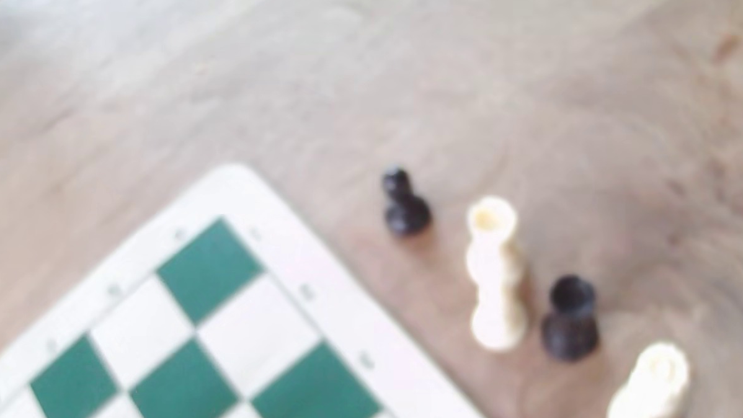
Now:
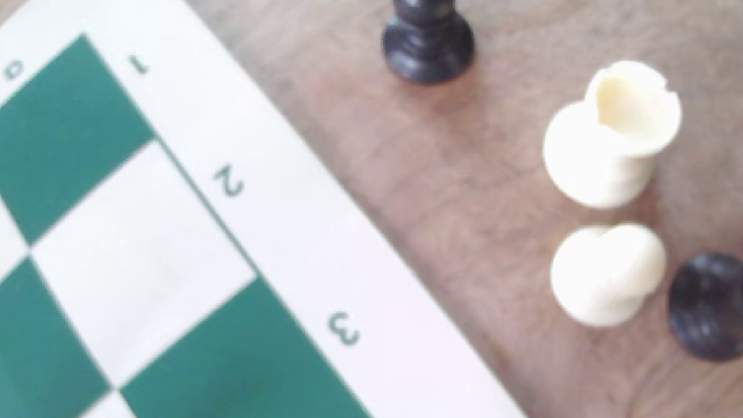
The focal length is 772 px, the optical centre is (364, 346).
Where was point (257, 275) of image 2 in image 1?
[322, 337]
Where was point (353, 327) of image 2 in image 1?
[371, 359]
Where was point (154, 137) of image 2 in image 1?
[267, 271]
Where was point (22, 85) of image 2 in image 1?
[186, 243]
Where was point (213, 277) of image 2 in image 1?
[298, 339]
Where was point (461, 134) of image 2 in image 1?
[427, 260]
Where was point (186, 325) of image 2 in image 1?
[285, 365]
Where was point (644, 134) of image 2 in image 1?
[500, 230]
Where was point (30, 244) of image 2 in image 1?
[195, 328]
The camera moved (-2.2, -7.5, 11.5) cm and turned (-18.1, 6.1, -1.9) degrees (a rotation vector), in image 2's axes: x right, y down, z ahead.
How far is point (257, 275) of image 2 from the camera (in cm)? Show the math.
Match in image 1: (322, 337)
Lens distortion: small
Without the rotation = (322, 337) rotated by (18.1, -6.1, 1.9) degrees = (238, 79)
Parallax in y = 79 - 275 = -196 px
Pixels from centre = 79 - 346 = -267 px
Depth = (focal length * move down - pixels from centre * move ahead) / parallax = (772 * (-7.5) - (-267) * 11.5) / (-196) = (-5790 - (-3070.5)) / (-196) = -2719.5 / (-196) = 13.9 cm
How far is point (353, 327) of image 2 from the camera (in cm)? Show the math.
Match in image 1: (371, 359)
Lens distortion: small
Without the rotation = (371, 359) rotated by (18.1, -6.1, 1.9) degrees = (290, 106)
Parallax in y = 106 - 327 = -221 px
Pixels from centre = 106 - 346 = -240 px
Depth = (focal length * move down - pixels from centre * move ahead) / parallax = (772 * (-7.5) - (-240) * 11.5) / (-221) = (-5790 - (-2760)) / (-221) = -3030 / (-221) = 13.7 cm
